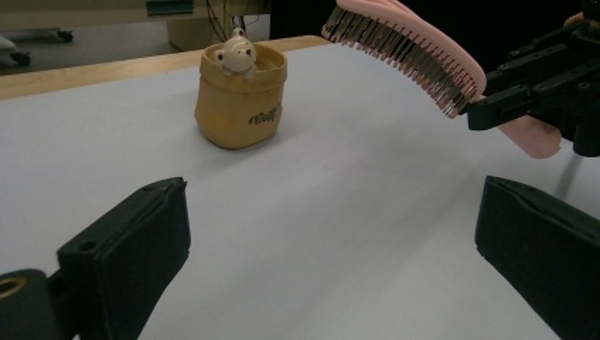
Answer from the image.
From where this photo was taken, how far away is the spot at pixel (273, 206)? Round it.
25 cm

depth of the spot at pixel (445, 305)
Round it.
21 cm

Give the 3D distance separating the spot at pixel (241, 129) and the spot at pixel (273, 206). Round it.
8 cm

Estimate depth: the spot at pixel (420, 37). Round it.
18 cm

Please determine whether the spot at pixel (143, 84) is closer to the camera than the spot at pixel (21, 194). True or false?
false

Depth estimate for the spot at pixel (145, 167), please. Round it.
26 cm

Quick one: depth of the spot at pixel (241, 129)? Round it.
28 cm

